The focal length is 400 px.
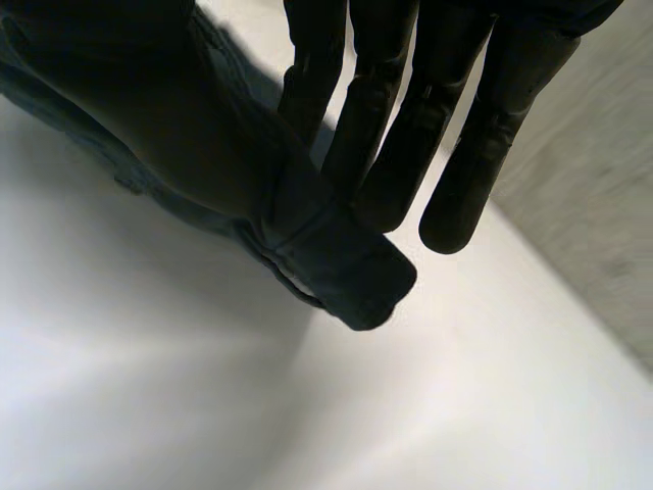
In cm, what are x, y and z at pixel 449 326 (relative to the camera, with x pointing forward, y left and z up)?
(36.7, -11.6, -7.7)

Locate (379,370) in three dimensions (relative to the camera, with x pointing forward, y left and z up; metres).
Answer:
(0.286, -0.040, -0.091)

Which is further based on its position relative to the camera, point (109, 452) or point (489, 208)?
point (489, 208)

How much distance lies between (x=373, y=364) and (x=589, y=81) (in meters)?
0.558

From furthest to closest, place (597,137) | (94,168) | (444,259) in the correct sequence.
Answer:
1. (597,137)
2. (444,259)
3. (94,168)

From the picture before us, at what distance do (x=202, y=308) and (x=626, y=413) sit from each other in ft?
1.543

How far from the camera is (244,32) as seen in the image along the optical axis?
0.637 meters

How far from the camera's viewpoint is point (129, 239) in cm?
25.2

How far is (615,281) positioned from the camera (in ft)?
1.856

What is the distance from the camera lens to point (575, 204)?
59.8 cm

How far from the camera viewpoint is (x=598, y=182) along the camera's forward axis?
1.891 ft

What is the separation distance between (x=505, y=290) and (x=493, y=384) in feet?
0.546

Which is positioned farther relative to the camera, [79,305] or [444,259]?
[444,259]

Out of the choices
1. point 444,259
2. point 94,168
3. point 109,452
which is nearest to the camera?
point 109,452

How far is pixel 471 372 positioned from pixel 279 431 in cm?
19.3

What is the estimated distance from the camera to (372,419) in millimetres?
255

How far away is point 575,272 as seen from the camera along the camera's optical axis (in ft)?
1.974

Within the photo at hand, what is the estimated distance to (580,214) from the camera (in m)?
0.594

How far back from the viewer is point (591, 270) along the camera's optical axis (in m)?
0.587

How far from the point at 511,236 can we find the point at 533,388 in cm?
30.2

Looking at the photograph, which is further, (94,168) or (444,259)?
(444,259)

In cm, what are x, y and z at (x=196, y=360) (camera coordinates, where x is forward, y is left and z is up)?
(22.2, 7.0, -6.6)
